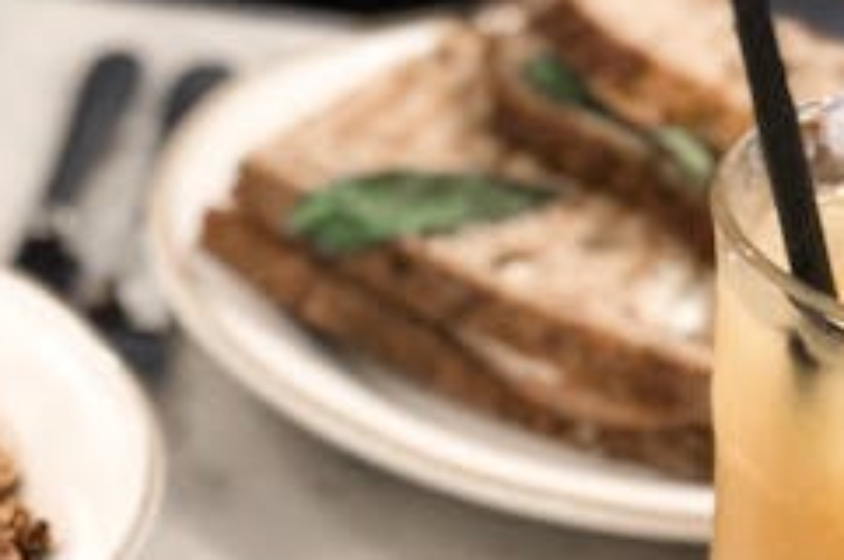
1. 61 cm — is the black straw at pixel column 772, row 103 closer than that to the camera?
Nope
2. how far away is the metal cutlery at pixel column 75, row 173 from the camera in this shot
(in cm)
111.9
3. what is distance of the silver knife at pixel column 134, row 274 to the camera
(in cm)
109.5
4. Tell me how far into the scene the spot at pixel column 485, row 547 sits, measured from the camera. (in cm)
100.3
